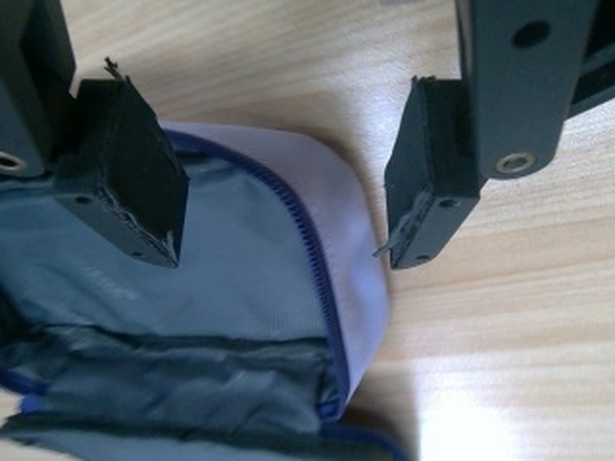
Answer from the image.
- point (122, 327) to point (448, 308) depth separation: 2.1 inches
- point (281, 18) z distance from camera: 5.2 inches
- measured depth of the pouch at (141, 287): 7.8 inches
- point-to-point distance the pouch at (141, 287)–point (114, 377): 2.3 inches
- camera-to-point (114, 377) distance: 8.6 inches
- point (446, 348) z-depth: 6.8 inches
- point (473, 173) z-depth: 3.0 inches
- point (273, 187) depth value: 4.3 inches
